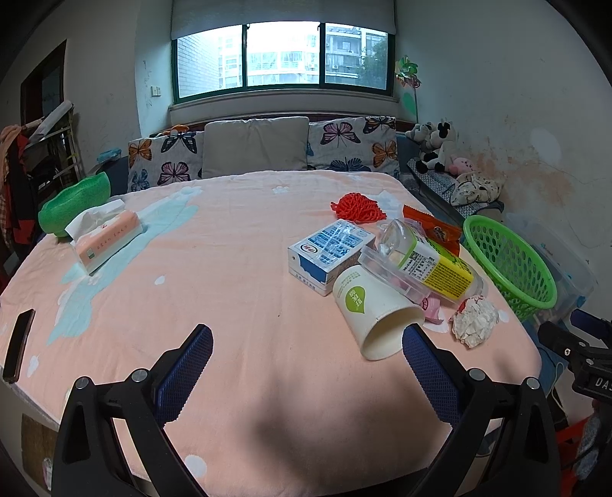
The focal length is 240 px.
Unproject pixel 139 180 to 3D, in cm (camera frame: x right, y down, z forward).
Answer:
(-96.4, -46.8, 106.8)

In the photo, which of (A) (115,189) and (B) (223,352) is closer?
(B) (223,352)

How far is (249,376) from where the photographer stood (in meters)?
0.198

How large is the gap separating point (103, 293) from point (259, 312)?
0.890 ft

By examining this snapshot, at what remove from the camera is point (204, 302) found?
270 millimetres

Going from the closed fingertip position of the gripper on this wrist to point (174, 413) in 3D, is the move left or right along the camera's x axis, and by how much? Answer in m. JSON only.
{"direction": "left", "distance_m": 0.047}

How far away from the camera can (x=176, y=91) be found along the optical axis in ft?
4.945

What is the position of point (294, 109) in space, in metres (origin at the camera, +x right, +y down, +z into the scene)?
(-0.085, -1.277, 1.705)

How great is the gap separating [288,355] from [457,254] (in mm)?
240

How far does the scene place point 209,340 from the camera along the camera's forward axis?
0.342 feet

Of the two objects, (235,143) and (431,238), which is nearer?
(431,238)

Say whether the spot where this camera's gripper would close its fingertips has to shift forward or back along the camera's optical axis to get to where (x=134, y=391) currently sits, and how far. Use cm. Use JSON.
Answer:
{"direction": "back", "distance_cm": 7.7}

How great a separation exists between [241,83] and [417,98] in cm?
148.5

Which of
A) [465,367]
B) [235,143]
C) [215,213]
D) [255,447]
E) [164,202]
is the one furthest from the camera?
[235,143]

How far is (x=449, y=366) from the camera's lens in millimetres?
70

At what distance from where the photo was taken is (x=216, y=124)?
1.099 metres

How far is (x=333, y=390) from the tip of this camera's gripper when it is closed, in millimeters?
104

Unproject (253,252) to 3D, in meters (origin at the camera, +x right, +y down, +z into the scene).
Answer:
(-0.078, -0.012, 0.351)

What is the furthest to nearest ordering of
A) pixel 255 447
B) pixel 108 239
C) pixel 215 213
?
1. pixel 215 213
2. pixel 108 239
3. pixel 255 447

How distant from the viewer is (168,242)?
37.7 centimetres

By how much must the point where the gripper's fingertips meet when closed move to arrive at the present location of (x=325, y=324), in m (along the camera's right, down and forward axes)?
(0.022, 0.035, 0.118)

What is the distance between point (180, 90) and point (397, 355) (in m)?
2.466

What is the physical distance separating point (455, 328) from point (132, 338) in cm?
37.5

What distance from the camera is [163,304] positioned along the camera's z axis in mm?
263

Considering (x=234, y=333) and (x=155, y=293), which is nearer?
(x=234, y=333)

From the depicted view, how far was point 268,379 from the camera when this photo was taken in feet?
0.644

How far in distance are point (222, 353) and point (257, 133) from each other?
46.60 inches
